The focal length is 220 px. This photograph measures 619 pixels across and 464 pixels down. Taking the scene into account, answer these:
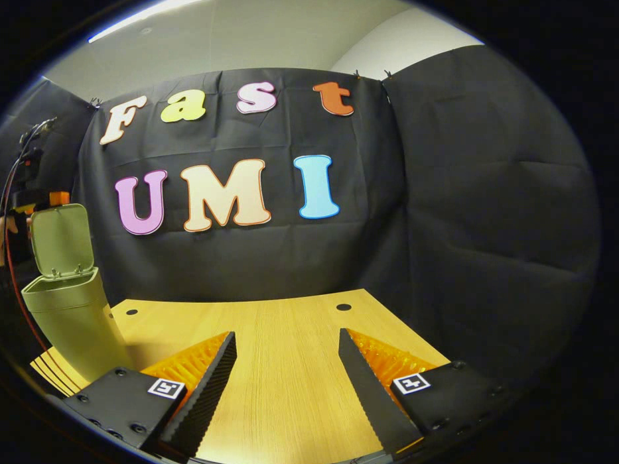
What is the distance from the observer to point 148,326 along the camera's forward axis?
48.5cm

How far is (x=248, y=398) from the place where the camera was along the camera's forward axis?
270 mm

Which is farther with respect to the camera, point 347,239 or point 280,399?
point 347,239

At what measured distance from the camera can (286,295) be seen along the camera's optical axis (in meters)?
0.827

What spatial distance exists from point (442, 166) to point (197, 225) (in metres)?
0.997

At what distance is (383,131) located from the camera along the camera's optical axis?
87.2 cm

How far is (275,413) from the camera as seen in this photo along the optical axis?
0.236m

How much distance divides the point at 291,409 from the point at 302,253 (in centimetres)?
63.0

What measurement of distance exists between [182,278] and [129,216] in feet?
1.361

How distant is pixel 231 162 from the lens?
0.803 m

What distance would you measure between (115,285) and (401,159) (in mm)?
1498

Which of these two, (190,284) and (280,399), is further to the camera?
(190,284)

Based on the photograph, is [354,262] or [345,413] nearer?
[345,413]

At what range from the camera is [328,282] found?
0.851 m

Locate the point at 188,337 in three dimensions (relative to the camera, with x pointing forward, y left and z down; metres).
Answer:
(0.468, 0.328, 0.324)

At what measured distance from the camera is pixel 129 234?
718 millimetres

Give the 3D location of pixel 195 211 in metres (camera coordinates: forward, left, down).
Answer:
(0.774, 0.440, -0.105)
